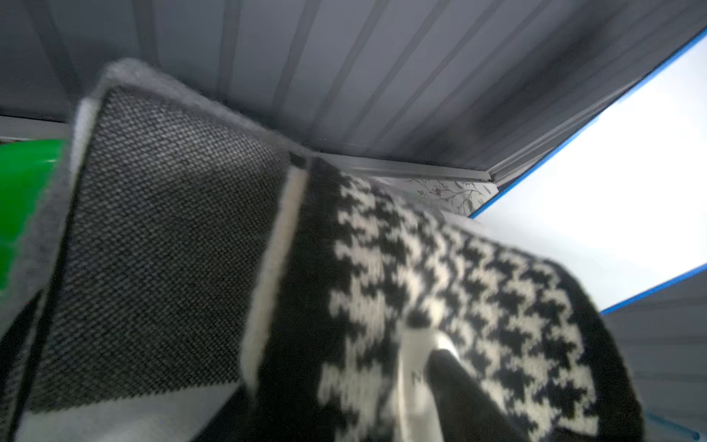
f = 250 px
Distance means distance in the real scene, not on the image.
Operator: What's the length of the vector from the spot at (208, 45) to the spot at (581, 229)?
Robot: 41.9 centimetres
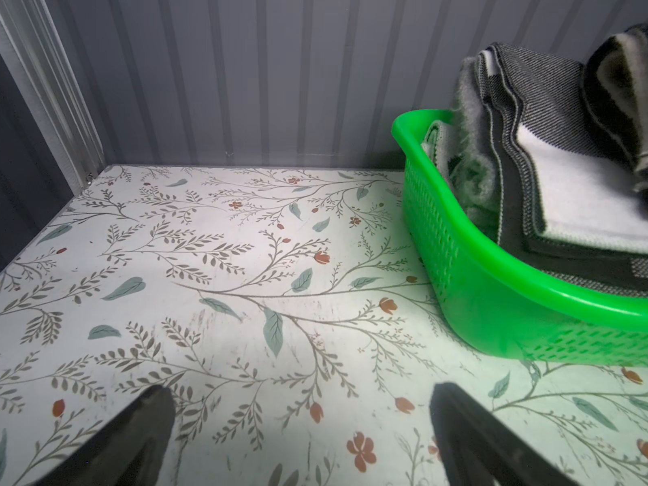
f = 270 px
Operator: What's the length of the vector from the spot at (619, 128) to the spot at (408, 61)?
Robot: 24.1 centimetres
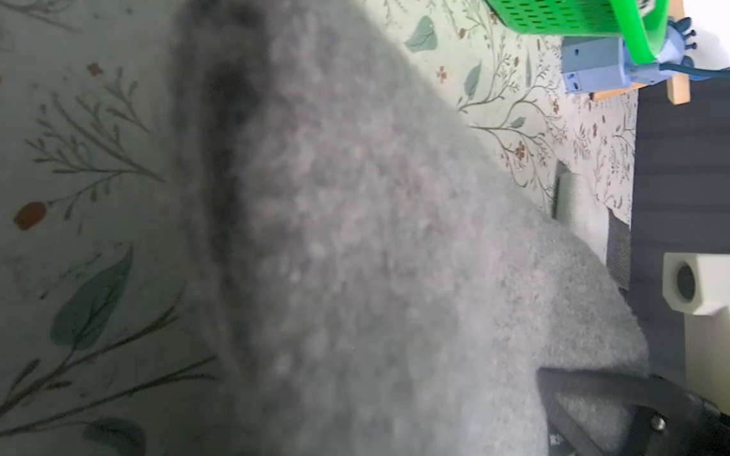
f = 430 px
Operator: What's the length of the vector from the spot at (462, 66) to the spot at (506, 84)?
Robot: 6.5 centimetres
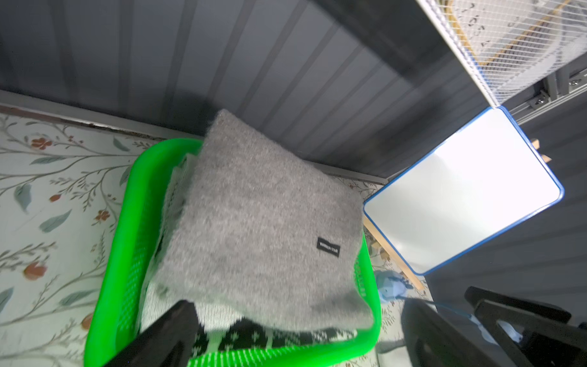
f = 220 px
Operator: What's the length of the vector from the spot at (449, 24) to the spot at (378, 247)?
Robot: 40.4 centimetres
